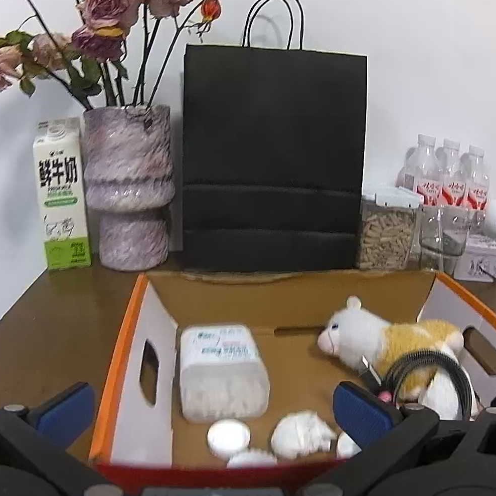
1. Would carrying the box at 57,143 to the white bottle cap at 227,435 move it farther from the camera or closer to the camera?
closer
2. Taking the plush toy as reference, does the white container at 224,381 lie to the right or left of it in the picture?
left
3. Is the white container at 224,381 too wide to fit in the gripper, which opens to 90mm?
no
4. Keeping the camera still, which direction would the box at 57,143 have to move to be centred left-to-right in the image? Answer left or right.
right
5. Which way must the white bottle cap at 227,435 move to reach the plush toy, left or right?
right
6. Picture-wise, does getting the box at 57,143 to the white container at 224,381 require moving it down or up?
down
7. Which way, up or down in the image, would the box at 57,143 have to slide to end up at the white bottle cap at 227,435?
down
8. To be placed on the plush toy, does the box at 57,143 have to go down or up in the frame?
down
